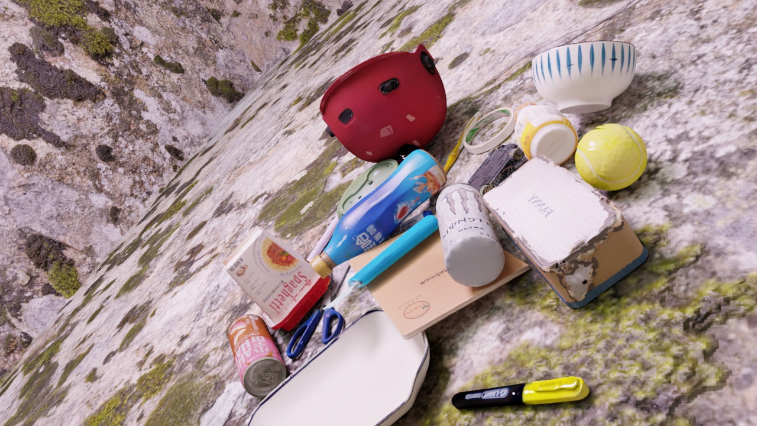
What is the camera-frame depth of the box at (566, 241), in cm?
53.0
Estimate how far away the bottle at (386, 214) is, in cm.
73.8
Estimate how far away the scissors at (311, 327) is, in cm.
75.3
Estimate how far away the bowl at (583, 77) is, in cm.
64.6
